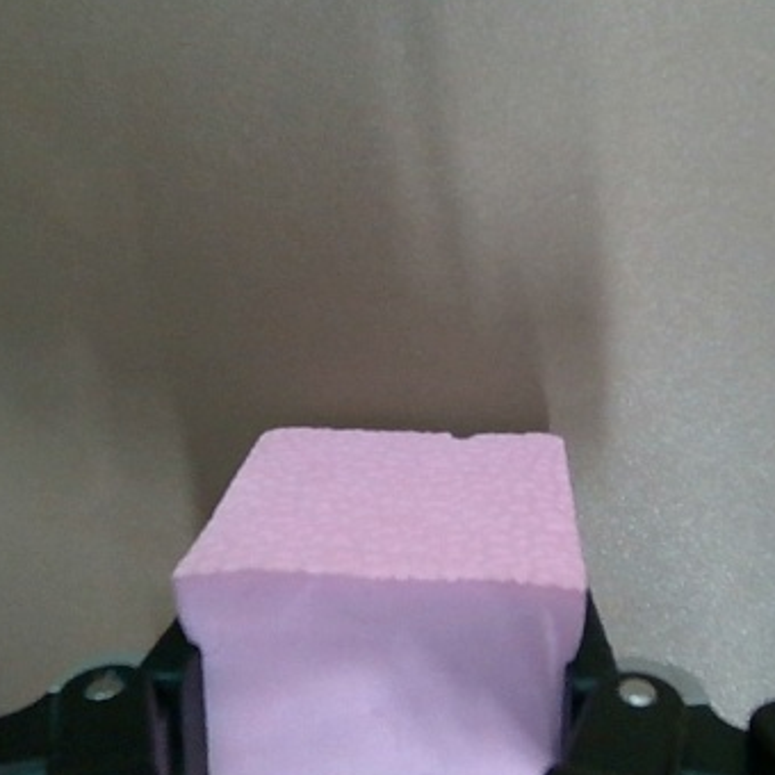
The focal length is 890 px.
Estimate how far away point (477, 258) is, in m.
0.178
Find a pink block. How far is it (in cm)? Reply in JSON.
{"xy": [379, 586], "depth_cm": 12.0}
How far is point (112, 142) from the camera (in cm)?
17.7
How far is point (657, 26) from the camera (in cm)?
17.0
